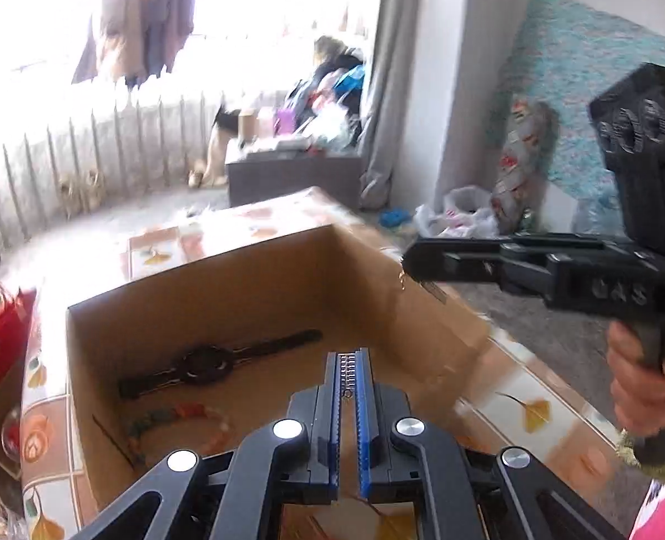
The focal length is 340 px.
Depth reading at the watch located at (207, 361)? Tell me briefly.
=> Estimated at 33.2 cm.
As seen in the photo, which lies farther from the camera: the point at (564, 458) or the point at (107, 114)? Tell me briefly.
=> The point at (107, 114) sits farther back.
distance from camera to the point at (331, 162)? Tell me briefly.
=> Looks like 131.0 cm.
